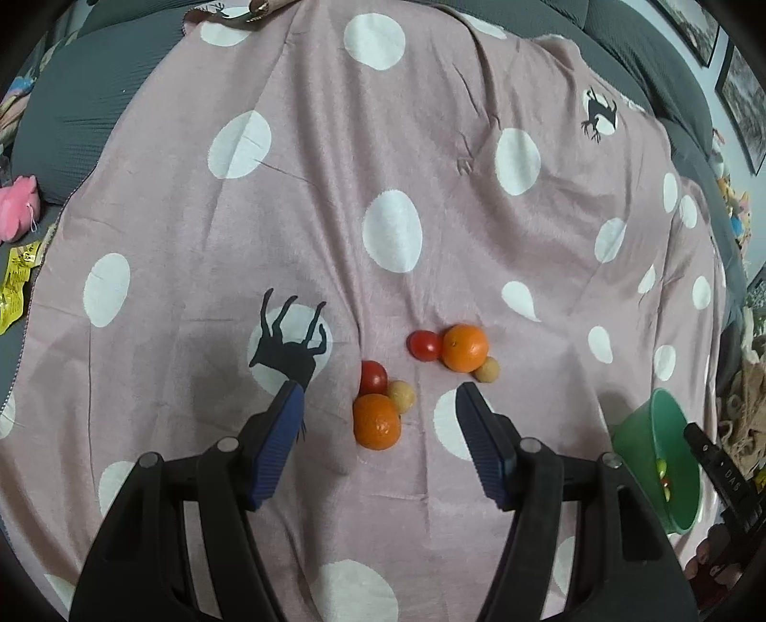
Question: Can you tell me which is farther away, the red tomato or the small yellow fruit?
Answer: The red tomato

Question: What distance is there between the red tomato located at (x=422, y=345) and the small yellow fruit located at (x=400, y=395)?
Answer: 6 cm

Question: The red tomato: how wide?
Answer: 3 cm

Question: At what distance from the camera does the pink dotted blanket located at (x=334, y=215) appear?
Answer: 23 cm

